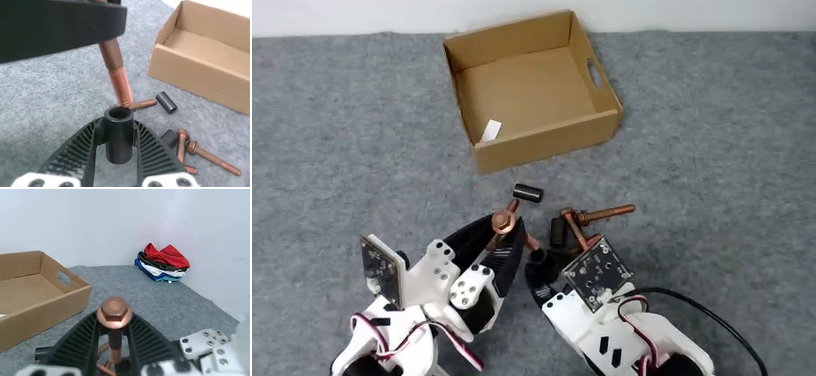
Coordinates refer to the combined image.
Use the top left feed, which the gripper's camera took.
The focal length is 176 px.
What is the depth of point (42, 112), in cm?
26.0
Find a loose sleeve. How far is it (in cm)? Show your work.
Position in the image: (166, 101)
Edge pixels: (158, 93), (173, 111)
Span in pixels = √((173 − 158)² + (111 − 93)²) = 23 px
True span ≈ 3.6 cm
Depth = focal length × true span ÷ span in pixels = 176 × 3.6 ÷ 23 = 27.5 cm
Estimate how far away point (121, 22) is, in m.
0.090
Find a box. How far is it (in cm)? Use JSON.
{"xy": [195, 74], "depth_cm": 26.8}
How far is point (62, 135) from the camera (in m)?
0.244
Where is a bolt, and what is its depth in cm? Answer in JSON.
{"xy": [116, 74], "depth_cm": 11.7}
